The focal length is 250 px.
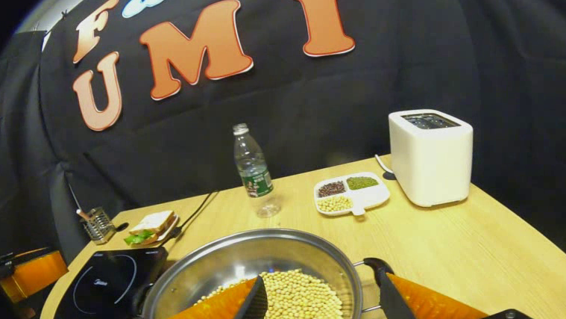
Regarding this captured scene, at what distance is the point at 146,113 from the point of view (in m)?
0.739

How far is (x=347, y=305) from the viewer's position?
21.0cm

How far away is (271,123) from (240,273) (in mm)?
544

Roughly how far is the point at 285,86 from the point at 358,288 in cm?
66.9

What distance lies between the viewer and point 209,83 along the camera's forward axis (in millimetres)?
711

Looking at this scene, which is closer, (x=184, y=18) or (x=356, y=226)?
(x=356, y=226)

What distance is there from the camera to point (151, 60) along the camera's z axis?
671 mm

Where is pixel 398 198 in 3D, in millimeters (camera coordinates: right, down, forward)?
(239, 90, 451)

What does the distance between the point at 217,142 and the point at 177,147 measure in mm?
154

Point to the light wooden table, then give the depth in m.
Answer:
[473,252], 0.242 m

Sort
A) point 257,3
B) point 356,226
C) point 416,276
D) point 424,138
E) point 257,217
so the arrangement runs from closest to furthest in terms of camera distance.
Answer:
point 416,276 → point 424,138 → point 356,226 → point 257,217 → point 257,3

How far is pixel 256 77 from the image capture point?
2.328ft

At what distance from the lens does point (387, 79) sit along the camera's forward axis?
69.6 cm

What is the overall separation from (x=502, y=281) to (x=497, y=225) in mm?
135

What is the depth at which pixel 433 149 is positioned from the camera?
338 mm

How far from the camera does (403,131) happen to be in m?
0.392

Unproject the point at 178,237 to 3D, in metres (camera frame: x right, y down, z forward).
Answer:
(-0.263, 0.209, 0.521)

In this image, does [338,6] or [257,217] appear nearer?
[257,217]
